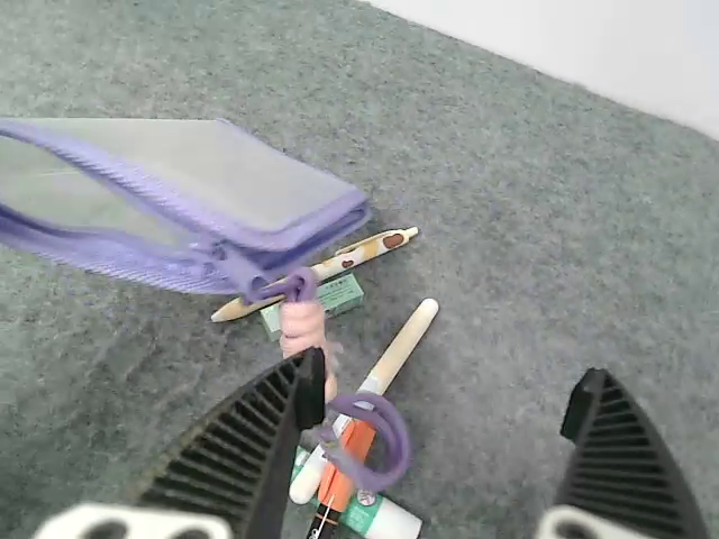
Given pixel (6, 67) and pixel (342, 331), return the one farther from the camera. Pixel (6, 67).
Tell me by how much pixel (570, 225) is farther from the camera than pixel (217, 368). Approximately 0.088 m.
How far back from the lens is pixel (307, 375)? Approximately 0.112 m.
